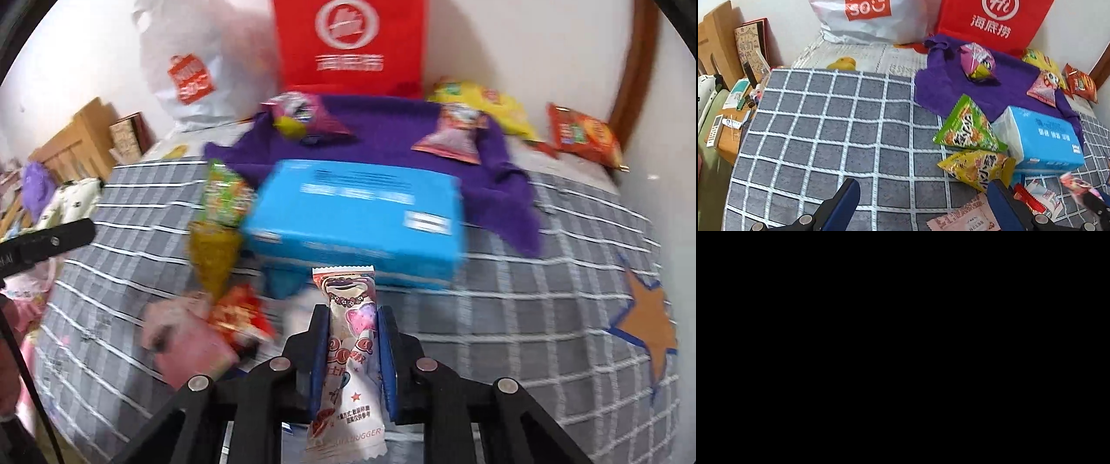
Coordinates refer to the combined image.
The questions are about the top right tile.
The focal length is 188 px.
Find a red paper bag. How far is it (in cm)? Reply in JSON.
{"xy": [997, 1], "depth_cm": 30.5}
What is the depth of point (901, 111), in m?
0.266
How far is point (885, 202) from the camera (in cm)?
19.2
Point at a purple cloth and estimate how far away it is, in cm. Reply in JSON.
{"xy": [1006, 90], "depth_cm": 36.4}
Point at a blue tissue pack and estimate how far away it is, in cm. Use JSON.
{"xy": [1045, 135], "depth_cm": 22.7}
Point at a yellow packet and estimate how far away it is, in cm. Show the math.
Position in the image: (977, 166)
Opposite edges: (972, 186), (979, 149)
Size in the image = sqrt((979 - 972)^2 + (186 - 149)^2) = 38 px
Physical size: about 4.4 cm
Distance = focal length * physical size / size in the image = 188 * 4.4 / 38 = 21.8 cm
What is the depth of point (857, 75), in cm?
27.8
